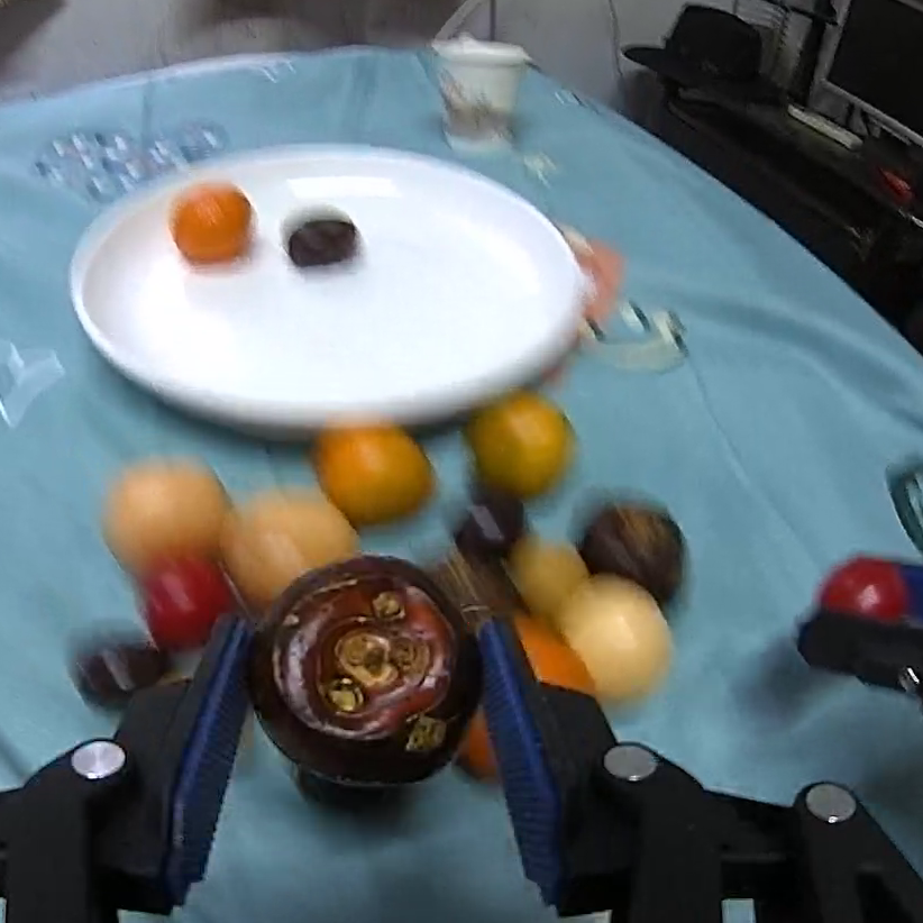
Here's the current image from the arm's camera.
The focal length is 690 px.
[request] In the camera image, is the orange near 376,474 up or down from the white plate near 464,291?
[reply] Down.
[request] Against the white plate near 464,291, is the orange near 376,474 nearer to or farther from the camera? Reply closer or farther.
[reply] Closer.
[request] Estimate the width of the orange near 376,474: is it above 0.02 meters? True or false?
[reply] True.
